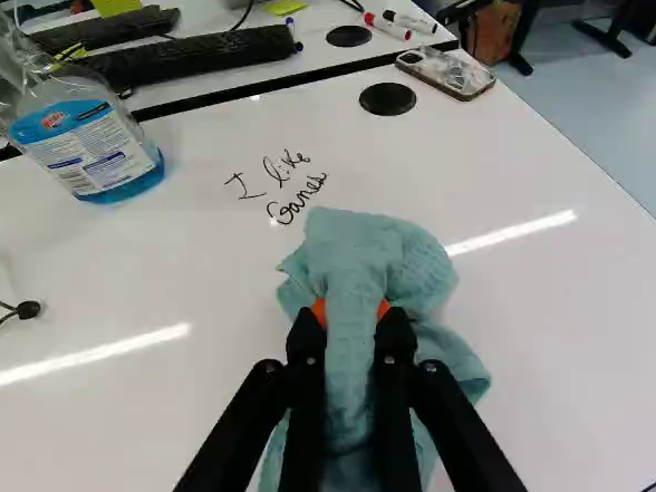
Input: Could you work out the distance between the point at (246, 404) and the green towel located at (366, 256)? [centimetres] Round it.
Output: The distance separating the point at (246, 404) and the green towel located at (366, 256) is roughly 9 centimetres.
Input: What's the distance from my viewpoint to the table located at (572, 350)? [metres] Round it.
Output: The camera is separated from the table located at (572, 350) by 0.21 metres.
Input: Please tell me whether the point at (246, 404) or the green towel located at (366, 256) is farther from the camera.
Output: Comparing the green towel located at (366, 256) and the point at (246, 404), the more distant object is the green towel located at (366, 256).
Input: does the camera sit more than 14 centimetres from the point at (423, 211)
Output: yes
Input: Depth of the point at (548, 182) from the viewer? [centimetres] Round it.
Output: Measured from the camera, the point at (548, 182) is 30 centimetres away.
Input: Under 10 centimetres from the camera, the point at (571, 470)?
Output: no
